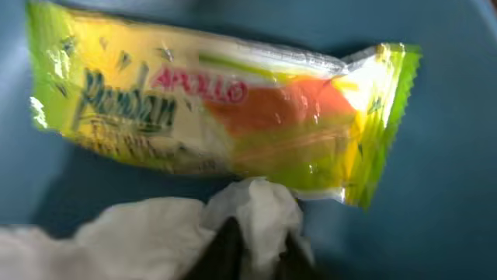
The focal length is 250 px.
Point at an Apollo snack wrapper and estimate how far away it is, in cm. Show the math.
Pixel: (217, 117)
Opposite edges: (34, 84), (398, 127)
Size in the image = √((398 − 34)² + (127 − 84)²) = 367 px
True size ≈ 13.2 cm
Depth = focal length × true size / size in the image = 250 × 13.2 / 367 = 9.0 cm
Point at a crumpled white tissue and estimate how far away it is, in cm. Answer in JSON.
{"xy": [147, 232], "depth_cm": 9.1}
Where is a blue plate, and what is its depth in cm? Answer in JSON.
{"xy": [450, 194], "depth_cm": 7.3}
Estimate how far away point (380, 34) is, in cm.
7.8
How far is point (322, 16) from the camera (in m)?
0.086
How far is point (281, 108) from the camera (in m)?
0.088
